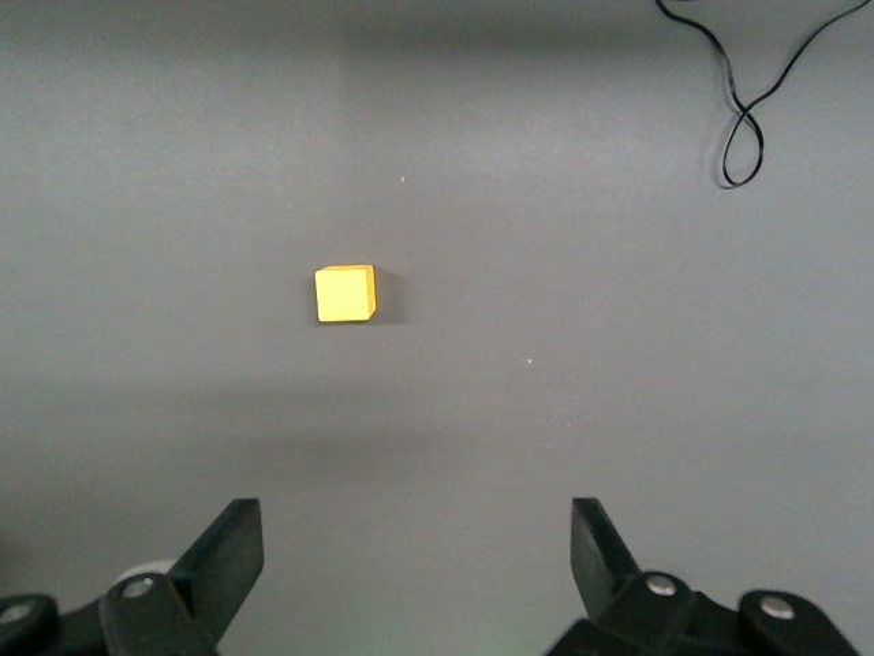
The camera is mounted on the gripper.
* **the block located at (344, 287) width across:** 6 cm
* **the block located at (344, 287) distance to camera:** 52 cm
